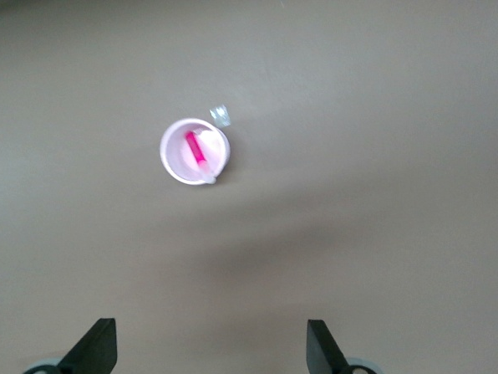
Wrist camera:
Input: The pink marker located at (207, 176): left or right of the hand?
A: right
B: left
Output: B
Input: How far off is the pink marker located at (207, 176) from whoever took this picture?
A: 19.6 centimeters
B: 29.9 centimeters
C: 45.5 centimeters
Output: C
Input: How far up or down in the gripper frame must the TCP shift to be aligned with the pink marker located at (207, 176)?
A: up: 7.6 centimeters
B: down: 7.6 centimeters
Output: A
